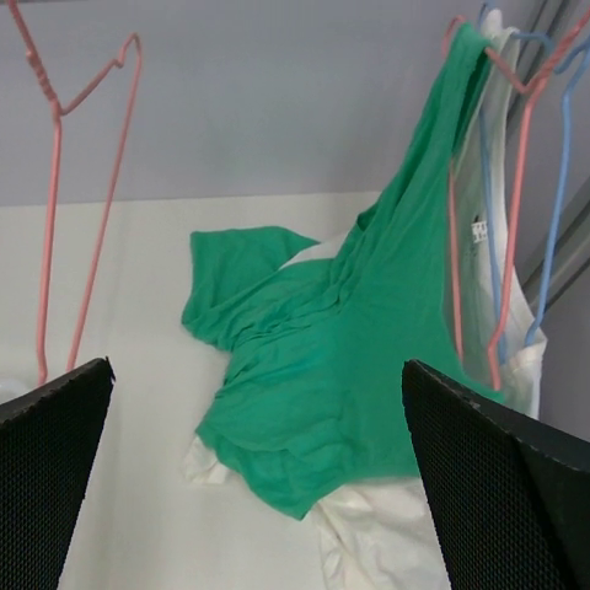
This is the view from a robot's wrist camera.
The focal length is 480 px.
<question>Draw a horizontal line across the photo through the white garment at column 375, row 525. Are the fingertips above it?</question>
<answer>yes</answer>
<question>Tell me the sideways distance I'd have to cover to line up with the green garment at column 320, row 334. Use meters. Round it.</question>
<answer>right by 0.07</answer>
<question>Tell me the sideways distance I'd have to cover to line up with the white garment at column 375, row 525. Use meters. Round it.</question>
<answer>right by 0.12</answer>
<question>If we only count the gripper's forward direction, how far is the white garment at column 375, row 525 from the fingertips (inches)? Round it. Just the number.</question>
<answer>2</answer>
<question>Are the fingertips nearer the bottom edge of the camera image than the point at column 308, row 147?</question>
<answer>yes</answer>
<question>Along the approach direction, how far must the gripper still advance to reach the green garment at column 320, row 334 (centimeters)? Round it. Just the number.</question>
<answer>26</answer>
